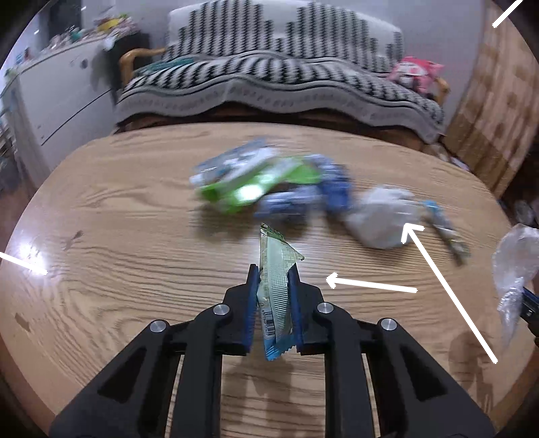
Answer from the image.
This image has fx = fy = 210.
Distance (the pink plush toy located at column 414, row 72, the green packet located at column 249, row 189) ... 121.0 cm.
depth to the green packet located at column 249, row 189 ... 20.3 cm.
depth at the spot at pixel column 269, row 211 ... 19.6 cm.
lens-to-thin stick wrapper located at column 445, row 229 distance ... 20.8 cm.
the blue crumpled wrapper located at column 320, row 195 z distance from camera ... 21.5 cm.
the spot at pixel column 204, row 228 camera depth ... 21.0 cm.
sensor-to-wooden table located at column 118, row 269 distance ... 16.9 cm.
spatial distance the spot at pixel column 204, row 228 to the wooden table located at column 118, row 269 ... 10.7 cm.
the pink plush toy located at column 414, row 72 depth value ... 69.4 cm.
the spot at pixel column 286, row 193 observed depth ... 20.1 cm.
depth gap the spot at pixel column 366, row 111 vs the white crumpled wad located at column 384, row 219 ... 55.7 cm.
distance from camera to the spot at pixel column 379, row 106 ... 71.2 cm.
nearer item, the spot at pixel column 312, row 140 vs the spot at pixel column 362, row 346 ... The spot at pixel column 362, row 346.
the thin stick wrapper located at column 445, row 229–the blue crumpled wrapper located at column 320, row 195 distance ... 19.0 cm.
